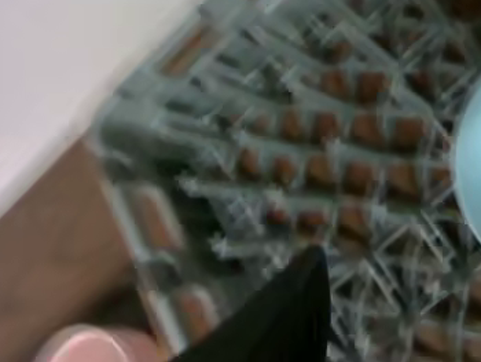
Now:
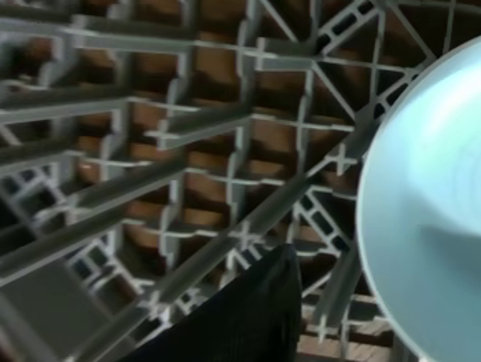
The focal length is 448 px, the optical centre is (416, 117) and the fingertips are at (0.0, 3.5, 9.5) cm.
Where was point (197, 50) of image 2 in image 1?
[356, 119]
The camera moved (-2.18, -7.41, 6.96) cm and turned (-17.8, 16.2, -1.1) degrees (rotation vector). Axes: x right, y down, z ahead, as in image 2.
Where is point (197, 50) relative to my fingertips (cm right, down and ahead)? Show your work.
Same point in image 1: (356, 119)
Lens distortion: small
Corrected for the turn = (356, 119) rotated by (17.8, -16.2, 1.1) degrees = (211, -35)
Disparity in y = -35 − 50 = -85 px
Pixels from centre = -35 − 117 = -152 px
Depth = (focal length × move down − pixels from centre × move ahead) / disparity = (448 × (-7.41) − (-152) × 6.96) / (-85) = (-3319.68 − (-1057.92)) / (-85) = -2261.76 / (-85) = 26.6 cm
Right of the camera = (x − centre x) × depth / focal length = (197 − 416) × 26.6 / 448 = -13.0 cm
Down from the camera = (y − centre y) × depth / focal length = (50 − 117) × 26.6 / 448 = -4.0 cm
Offset = (right, down, depth) − fingertips = (-13.0, -4.0, 26.6) − (0.0, 3.5, 9.5) = (-13.0, -7.5, 17.1) cm
Between the fingers? no
